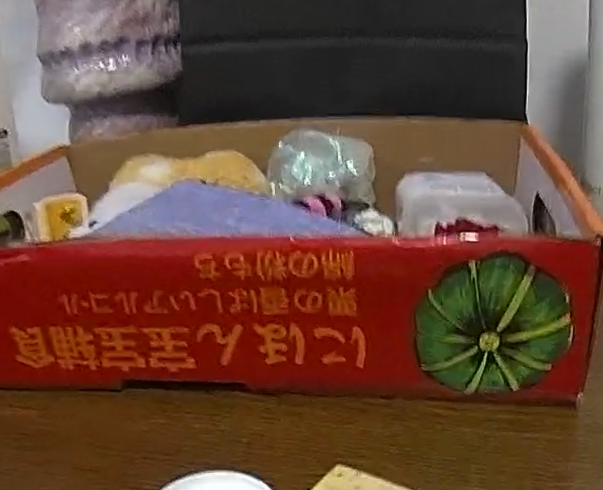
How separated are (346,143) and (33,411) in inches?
9.15

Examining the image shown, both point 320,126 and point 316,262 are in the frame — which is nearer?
point 316,262

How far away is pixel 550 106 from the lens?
1.862ft

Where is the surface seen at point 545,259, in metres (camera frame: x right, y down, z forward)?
(0.082, 0.002, 0.231)

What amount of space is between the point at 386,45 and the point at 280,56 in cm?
7.7

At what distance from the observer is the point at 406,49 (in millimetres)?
479

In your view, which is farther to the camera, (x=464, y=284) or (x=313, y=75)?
(x=313, y=75)

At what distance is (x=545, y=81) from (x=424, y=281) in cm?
39.2

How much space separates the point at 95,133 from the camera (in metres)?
0.564

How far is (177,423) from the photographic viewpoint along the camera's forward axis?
10.25 inches

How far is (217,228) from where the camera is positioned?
0.334 meters

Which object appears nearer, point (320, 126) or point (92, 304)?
point (92, 304)

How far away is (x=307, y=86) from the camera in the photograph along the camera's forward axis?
509 mm

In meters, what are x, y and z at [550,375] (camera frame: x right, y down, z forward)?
(0.093, 0.045, 0.247)

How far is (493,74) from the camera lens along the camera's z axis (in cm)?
46.4

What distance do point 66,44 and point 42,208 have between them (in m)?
0.194

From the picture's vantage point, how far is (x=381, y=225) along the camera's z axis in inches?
16.12

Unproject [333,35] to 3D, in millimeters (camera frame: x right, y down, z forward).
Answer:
(21, -154, 493)

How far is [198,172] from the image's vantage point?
1.415 ft

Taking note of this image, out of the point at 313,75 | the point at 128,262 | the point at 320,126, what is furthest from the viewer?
the point at 313,75

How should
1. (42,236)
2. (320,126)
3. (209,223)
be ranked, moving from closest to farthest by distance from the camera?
(209,223) < (42,236) < (320,126)

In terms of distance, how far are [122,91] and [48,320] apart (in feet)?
1.005

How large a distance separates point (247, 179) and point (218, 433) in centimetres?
20.9
